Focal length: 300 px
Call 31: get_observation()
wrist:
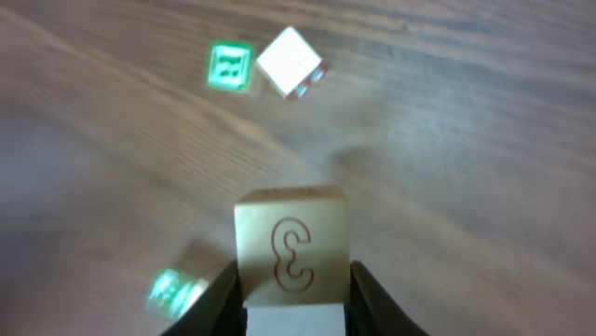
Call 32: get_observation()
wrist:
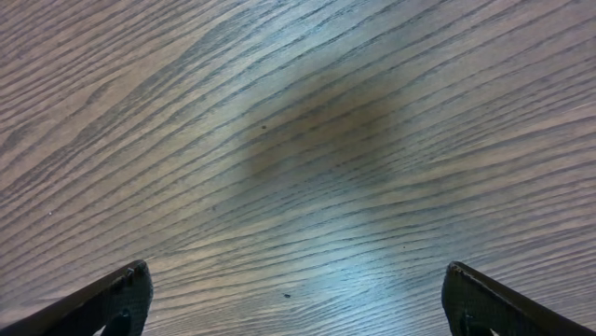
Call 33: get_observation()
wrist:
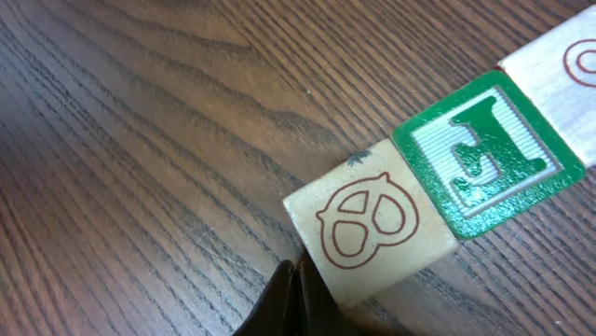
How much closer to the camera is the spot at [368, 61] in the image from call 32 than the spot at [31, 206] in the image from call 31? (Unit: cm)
11.6 centimeters
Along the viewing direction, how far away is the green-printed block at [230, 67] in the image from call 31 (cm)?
about 18.9 centimeters
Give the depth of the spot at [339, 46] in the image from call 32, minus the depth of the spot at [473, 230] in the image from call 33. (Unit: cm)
9.8 centimeters
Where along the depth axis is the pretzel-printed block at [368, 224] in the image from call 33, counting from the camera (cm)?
about 7.1 centimeters
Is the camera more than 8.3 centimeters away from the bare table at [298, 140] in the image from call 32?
yes
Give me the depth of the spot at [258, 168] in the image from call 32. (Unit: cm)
about 19.0 centimeters
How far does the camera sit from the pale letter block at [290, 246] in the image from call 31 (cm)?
about 8.4 centimeters
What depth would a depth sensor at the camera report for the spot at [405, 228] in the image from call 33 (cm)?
about 6.9 centimeters
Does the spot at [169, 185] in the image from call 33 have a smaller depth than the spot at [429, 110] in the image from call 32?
yes
